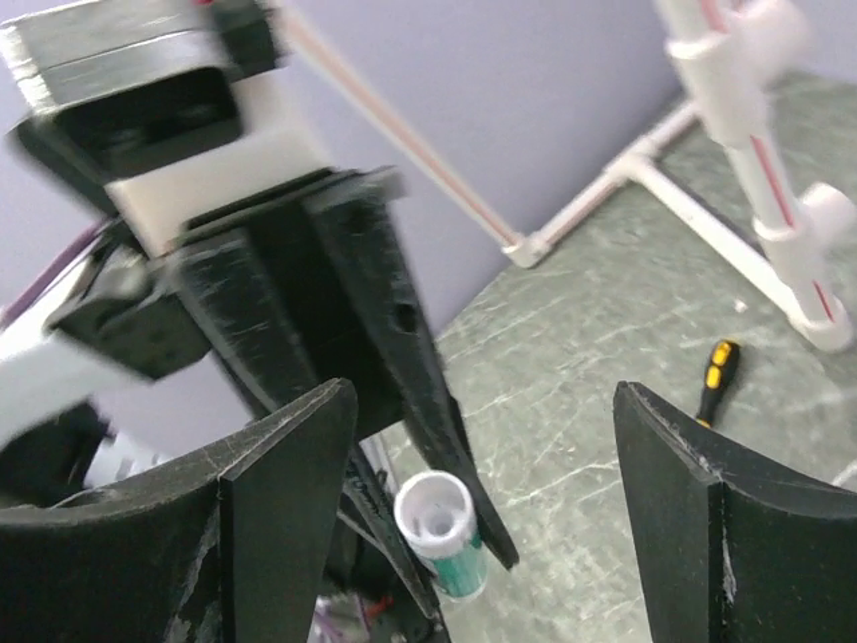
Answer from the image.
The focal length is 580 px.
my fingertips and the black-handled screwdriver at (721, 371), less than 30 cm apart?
No
